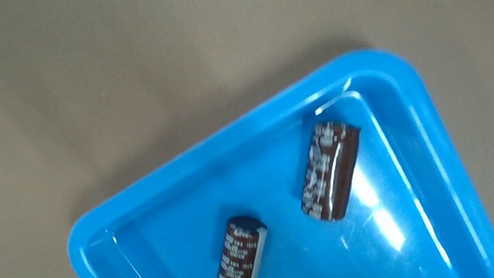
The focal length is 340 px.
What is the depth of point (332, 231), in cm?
25.5
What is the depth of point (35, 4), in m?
0.235
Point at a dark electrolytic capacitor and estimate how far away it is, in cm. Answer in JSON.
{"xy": [245, 234], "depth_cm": 23.3}
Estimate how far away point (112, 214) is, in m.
0.236
